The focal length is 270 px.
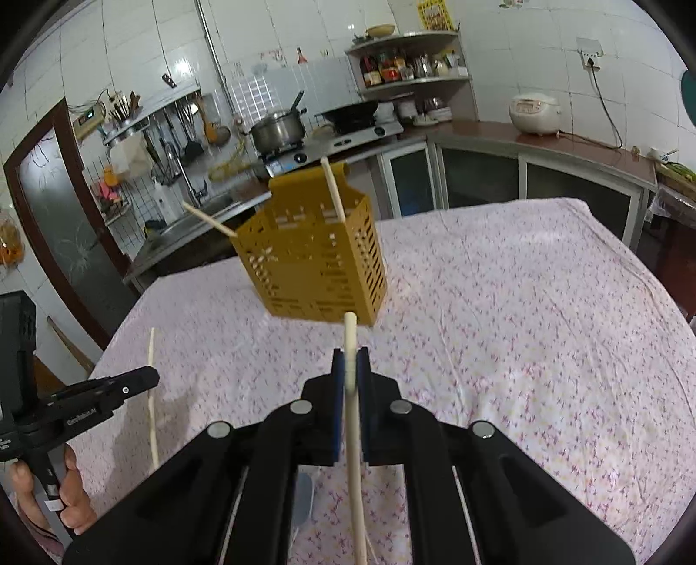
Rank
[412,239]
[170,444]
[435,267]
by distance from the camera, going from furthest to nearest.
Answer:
[412,239]
[435,267]
[170,444]

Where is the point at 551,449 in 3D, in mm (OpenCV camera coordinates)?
(161, 131, 136)

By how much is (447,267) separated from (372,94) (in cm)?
165.1

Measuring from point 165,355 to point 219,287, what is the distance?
16.3cm

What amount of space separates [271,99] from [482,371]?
1614mm

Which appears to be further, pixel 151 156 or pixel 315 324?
pixel 151 156

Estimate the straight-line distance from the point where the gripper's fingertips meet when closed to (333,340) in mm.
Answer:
171

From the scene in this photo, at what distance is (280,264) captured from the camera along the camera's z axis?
0.944 feet

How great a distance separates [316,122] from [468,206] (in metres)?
1.012

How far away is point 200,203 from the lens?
3.879 feet

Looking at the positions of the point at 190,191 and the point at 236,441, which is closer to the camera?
the point at 236,441

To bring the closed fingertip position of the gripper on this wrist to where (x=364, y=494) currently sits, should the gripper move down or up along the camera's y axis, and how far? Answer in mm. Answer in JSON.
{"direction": "down", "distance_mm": 126}

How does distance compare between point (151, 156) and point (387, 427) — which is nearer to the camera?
point (387, 427)

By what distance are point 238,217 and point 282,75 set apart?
94.9cm

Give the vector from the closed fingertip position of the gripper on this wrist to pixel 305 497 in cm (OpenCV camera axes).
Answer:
(-3.6, 13.2, 3.2)

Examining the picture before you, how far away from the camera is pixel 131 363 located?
346 millimetres

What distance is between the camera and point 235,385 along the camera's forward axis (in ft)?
0.908

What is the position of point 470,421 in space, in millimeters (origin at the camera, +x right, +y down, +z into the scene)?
(101, 113, 185)

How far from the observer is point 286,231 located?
254 mm

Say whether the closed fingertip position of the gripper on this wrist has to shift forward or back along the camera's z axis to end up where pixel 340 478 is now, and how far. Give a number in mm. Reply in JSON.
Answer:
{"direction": "forward", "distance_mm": 47}

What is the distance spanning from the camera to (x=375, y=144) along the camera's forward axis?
1105 millimetres

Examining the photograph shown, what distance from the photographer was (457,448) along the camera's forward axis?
60mm

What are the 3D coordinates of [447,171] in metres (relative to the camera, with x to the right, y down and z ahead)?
(0.509, -0.588, 1.227)

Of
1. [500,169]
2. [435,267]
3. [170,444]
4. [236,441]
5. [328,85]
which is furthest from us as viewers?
[328,85]

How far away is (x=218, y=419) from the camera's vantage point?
0.244 metres

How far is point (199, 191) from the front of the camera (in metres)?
1.159

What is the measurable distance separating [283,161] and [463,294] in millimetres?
935
